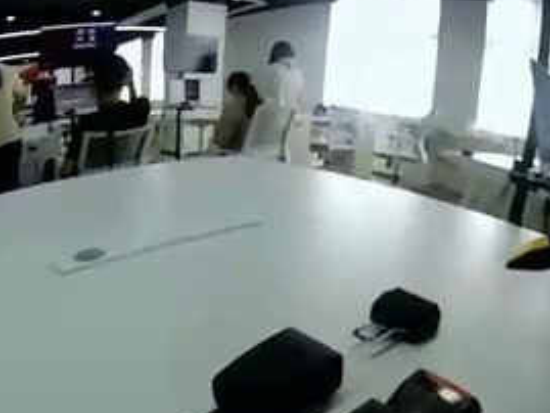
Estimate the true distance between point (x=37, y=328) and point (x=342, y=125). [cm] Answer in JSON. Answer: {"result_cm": 380.7}
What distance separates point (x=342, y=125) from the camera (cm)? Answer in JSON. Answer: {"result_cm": 392.9}
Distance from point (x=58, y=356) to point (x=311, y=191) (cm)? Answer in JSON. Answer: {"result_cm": 58.3}
